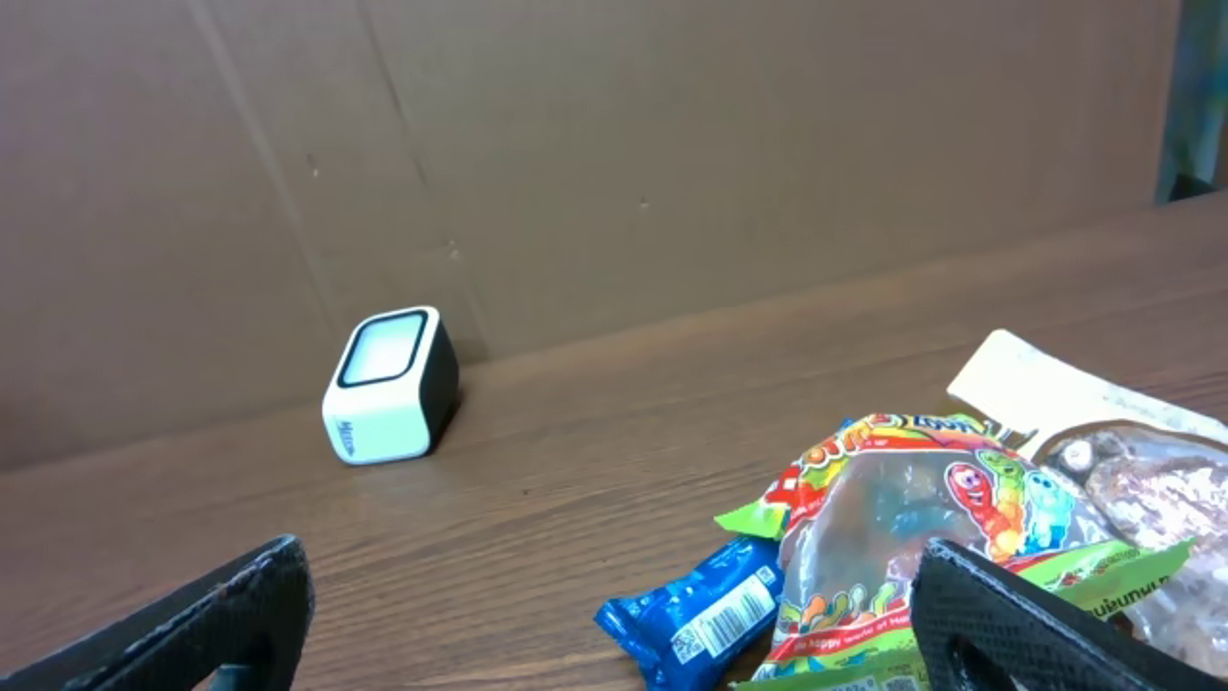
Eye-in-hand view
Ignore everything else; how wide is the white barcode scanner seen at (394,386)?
10.9 centimetres
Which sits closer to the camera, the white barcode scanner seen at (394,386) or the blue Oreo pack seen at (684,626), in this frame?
The blue Oreo pack
